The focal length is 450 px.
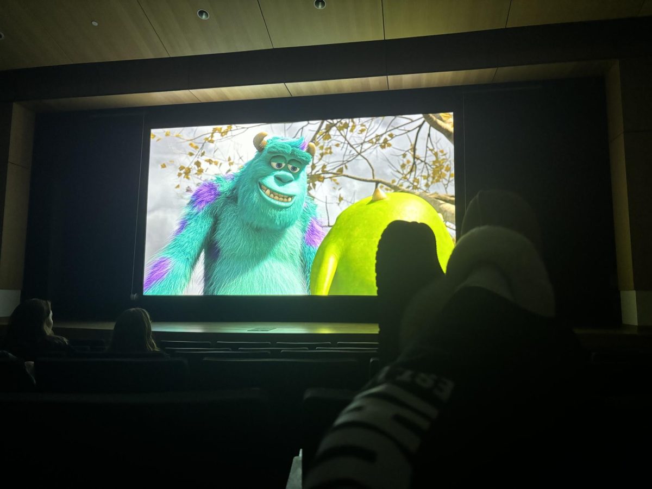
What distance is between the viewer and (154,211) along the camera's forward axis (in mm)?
5098

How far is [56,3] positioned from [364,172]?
10.7 feet

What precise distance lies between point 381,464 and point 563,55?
480cm

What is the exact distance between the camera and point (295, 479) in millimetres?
1607

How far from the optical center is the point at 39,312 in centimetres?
238

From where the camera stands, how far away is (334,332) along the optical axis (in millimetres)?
3496

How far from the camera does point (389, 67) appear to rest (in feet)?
14.6

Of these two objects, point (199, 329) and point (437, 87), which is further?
point (437, 87)

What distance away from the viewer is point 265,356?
1.77 meters

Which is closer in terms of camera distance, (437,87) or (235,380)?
(235,380)

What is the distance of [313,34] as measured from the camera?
4.25 m

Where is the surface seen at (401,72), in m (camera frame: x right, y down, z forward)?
(0.74, -1.69, 4.43)

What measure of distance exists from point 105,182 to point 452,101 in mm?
4010

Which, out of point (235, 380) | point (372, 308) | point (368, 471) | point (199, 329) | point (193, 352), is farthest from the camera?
point (372, 308)

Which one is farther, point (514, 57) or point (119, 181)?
point (119, 181)

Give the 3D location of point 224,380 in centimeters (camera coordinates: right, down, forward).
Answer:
(-35, 47, 155)

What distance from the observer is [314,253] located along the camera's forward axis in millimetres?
4711

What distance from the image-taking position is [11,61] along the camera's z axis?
480cm

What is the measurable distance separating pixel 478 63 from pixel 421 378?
458 cm

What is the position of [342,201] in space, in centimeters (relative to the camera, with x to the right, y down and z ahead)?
(17, -44, 465)

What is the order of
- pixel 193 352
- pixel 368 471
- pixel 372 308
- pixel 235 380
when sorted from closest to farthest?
pixel 368 471 < pixel 235 380 < pixel 193 352 < pixel 372 308

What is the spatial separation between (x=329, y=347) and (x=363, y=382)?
101cm

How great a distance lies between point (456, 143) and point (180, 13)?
2.92 metres
